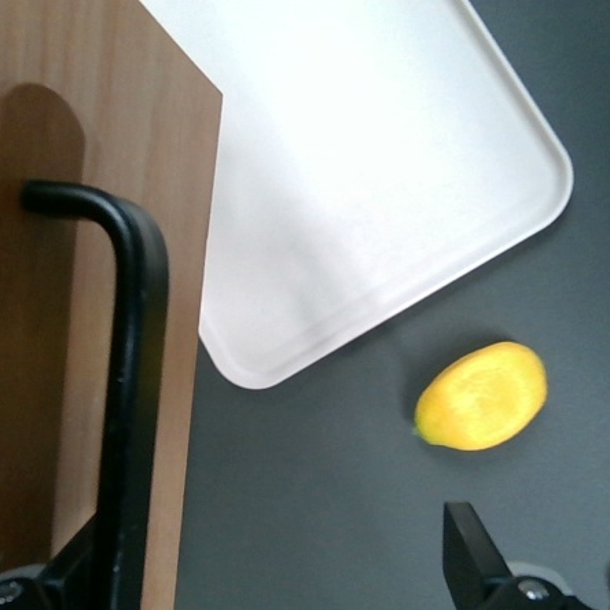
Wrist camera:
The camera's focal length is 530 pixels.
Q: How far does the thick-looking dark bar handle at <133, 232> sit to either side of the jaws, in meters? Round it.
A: left 0.03
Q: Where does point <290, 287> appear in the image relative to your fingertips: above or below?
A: above
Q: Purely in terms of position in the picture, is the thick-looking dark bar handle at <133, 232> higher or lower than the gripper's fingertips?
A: higher
